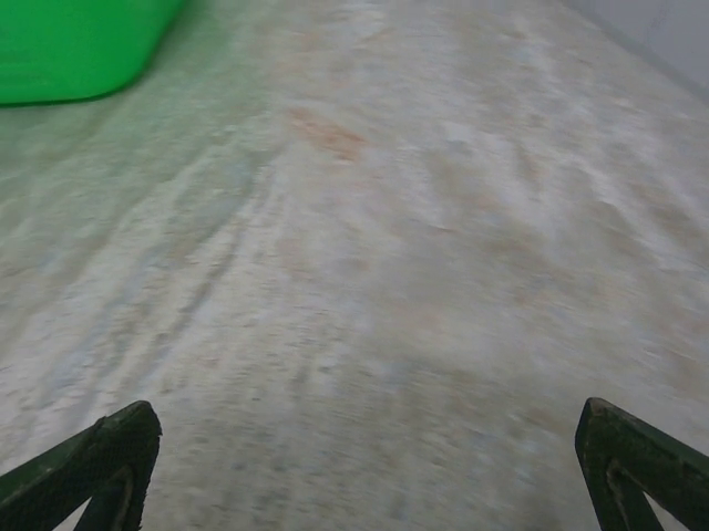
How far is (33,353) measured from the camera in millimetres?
141

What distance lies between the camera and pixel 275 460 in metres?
0.115

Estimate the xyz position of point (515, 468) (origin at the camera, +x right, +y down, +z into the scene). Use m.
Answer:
(0.040, 0.052, 0.111)

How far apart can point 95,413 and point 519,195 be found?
0.166 meters

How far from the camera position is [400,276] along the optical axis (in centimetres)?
15.2

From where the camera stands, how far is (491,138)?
0.649ft

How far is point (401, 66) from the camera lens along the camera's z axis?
0.804ft

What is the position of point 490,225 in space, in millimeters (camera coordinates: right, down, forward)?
(50, -16, 164)

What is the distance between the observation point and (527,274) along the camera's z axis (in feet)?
0.489

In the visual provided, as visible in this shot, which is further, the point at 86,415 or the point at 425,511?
the point at 86,415

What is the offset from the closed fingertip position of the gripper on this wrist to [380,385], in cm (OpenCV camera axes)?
(0.4, 0.0, 3.2)

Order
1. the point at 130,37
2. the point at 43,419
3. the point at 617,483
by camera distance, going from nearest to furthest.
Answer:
1. the point at 617,483
2. the point at 43,419
3. the point at 130,37

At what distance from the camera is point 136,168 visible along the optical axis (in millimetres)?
200

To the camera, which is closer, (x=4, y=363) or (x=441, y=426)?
(x=441, y=426)

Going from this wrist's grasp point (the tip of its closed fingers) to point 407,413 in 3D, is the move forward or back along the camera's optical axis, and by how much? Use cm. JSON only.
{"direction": "forward", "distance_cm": 2.7}

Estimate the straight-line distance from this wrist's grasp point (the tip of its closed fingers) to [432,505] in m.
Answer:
0.032

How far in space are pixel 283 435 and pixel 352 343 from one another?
0.034 m

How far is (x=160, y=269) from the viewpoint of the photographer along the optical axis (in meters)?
0.161

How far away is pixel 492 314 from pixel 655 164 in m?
0.109

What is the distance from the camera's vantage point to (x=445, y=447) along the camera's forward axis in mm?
115

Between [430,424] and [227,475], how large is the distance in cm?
5.6

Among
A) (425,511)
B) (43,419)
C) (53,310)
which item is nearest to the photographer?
(425,511)

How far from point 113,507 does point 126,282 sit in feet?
0.309

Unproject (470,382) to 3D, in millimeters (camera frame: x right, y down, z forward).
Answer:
(33, 34, 126)

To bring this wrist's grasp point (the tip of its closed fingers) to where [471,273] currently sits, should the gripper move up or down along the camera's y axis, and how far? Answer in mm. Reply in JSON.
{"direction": "up", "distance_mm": 32}

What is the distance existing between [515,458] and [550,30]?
25.9cm

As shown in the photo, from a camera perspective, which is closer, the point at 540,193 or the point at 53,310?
the point at 53,310
